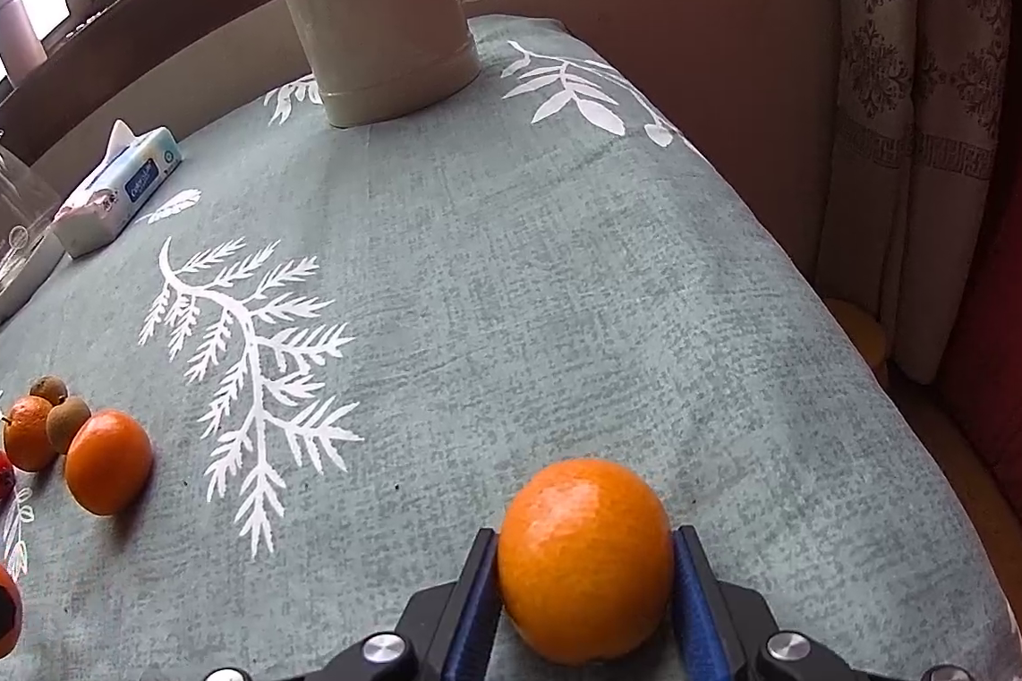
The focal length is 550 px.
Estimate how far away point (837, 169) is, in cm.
77.1
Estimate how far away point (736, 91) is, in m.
0.688
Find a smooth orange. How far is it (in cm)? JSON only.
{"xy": [585, 571], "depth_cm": 9.7}
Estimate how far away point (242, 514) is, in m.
0.150
